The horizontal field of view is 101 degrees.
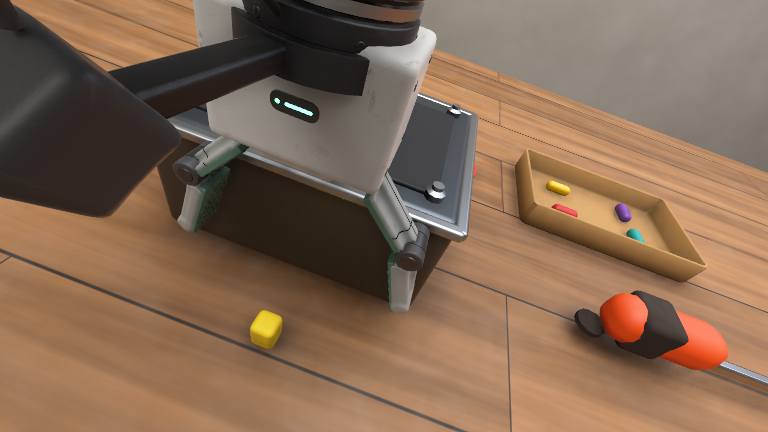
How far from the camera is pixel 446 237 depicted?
194 mm

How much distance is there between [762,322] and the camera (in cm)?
38.3

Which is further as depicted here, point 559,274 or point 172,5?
point 172,5

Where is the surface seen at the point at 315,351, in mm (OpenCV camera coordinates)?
(-49, 97, 227)

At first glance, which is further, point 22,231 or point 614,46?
point 614,46

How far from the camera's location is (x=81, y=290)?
216mm

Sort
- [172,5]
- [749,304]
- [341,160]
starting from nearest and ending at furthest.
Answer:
[341,160] → [749,304] → [172,5]

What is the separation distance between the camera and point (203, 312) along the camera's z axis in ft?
0.742

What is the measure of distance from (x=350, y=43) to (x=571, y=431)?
29.3 cm

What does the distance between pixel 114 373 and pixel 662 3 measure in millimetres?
1994

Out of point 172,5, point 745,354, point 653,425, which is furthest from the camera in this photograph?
point 172,5

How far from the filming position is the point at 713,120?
5.024 feet

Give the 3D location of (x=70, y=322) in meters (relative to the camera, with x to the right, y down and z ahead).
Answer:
(-0.200, 0.068, 0.201)

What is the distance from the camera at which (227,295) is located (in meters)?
0.239

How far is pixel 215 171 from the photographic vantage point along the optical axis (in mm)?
192

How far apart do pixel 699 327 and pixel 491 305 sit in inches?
6.42

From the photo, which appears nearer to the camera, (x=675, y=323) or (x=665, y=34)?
(x=675, y=323)

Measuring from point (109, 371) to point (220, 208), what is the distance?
0.388 feet

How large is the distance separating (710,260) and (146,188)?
0.708 m

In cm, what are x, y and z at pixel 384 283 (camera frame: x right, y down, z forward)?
(0.0, 5.3, 24.8)

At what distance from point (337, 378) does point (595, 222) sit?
0.402 meters

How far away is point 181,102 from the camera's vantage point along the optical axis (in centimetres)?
7.0

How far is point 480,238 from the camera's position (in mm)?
358
